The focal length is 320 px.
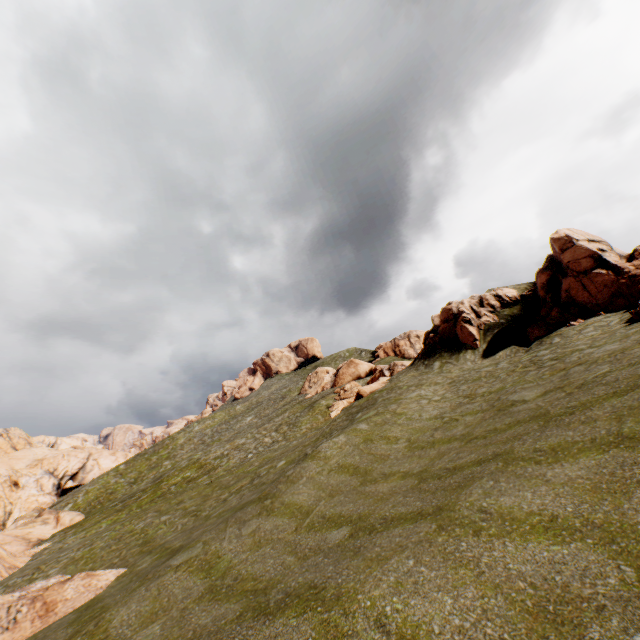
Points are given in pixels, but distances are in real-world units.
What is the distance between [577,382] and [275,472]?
19218 mm

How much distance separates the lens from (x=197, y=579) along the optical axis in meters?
9.62

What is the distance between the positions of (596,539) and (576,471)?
236 centimetres

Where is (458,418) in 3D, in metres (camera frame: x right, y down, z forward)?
(7.05, 5.02, 16.30)

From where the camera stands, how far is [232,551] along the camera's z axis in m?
10.6

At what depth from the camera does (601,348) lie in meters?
15.9

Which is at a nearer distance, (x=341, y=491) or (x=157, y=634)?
(x=157, y=634)

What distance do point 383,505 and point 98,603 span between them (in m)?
11.5

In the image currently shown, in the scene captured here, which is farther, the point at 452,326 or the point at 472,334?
the point at 452,326

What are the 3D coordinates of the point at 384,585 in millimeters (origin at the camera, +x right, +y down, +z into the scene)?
(1045, 4301, 5184)

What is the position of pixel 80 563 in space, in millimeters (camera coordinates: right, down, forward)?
(-15916, 16182, 21266)

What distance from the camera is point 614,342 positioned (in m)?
15.8

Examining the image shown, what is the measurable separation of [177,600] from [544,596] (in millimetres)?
9342

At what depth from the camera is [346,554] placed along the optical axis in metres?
7.17

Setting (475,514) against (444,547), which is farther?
(475,514)

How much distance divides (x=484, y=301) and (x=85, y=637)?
113 ft

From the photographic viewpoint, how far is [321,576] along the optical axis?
6.52 metres

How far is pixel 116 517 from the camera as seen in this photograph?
36.5m

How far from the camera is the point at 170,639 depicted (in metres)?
6.98

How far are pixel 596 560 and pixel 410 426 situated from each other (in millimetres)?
13350

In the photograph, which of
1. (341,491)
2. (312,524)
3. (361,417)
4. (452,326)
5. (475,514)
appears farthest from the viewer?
(452,326)

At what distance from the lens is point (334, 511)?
426 inches

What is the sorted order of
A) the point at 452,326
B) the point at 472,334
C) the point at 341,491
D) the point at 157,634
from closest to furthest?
the point at 157,634
the point at 341,491
the point at 472,334
the point at 452,326
